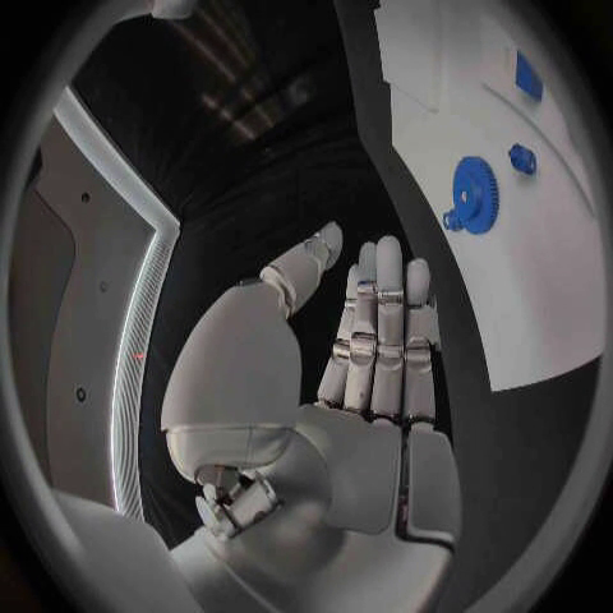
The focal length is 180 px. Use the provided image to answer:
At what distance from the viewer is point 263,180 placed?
40.68 inches

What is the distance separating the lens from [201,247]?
1.081m

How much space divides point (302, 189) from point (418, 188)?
775mm

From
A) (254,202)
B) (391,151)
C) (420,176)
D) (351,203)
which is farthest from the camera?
(254,202)

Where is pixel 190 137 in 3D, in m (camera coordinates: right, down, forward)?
(-0.842, -0.962, 0.826)

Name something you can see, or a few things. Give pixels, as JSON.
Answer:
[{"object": "gear", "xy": [473, 194]}]

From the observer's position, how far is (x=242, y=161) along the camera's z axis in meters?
1.077

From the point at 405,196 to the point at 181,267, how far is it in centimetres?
144.0

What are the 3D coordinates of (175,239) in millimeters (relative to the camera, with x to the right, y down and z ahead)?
(-1213, -482, 1246)

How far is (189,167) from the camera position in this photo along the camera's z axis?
40.31 inches

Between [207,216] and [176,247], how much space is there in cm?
40.3

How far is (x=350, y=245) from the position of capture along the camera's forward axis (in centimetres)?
69.0

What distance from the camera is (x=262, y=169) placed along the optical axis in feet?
3.551

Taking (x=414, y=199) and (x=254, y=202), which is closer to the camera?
(x=414, y=199)

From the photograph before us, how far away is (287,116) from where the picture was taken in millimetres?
868

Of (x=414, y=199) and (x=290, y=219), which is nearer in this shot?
(x=414, y=199)

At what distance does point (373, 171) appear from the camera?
29.97 inches

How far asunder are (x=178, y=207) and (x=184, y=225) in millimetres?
166
